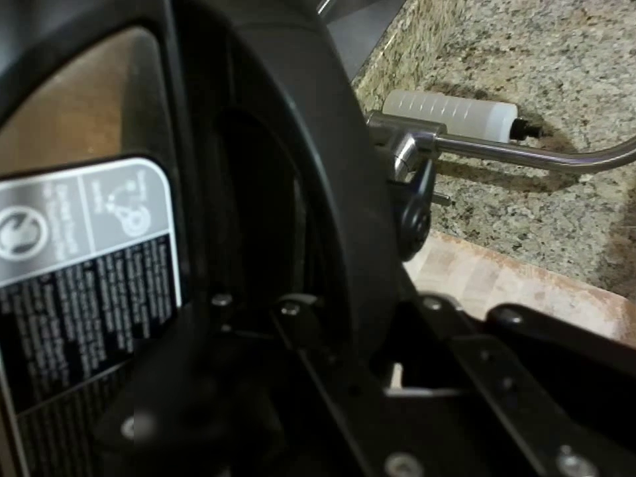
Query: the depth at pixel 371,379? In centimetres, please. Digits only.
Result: 9.2
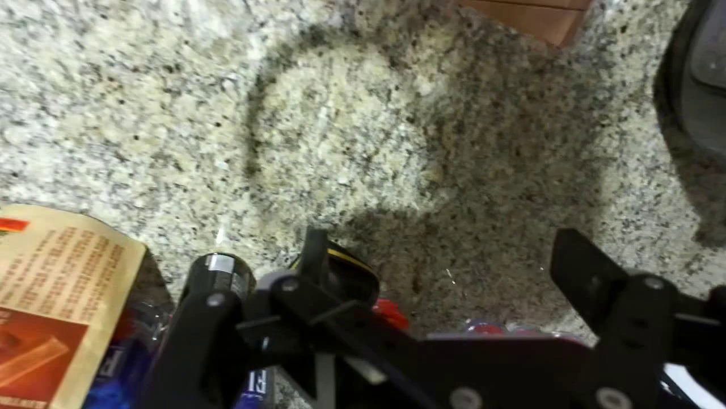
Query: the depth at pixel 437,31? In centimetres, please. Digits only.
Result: 37.9
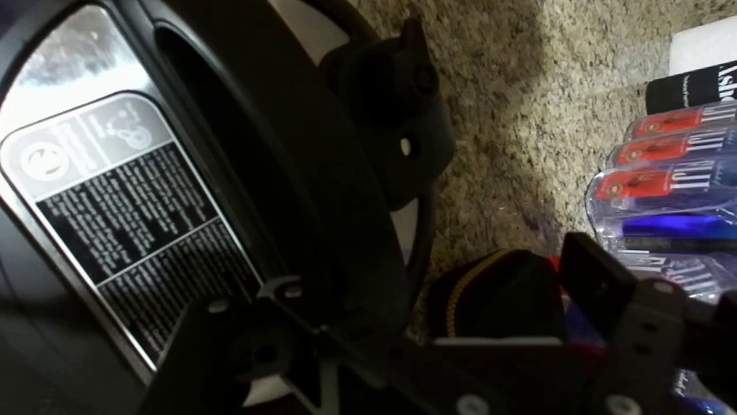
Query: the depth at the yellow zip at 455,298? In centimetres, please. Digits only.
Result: 25.1
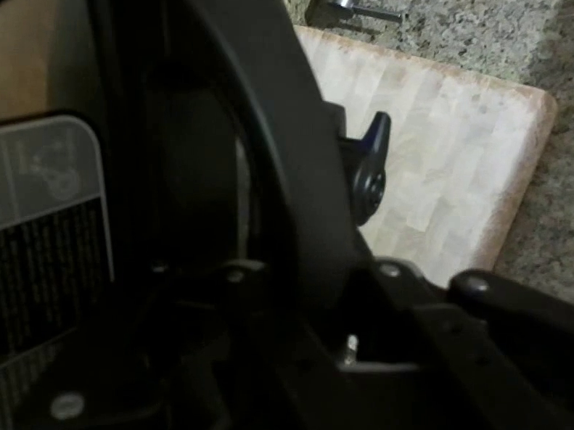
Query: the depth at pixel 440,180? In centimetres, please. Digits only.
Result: 69.7
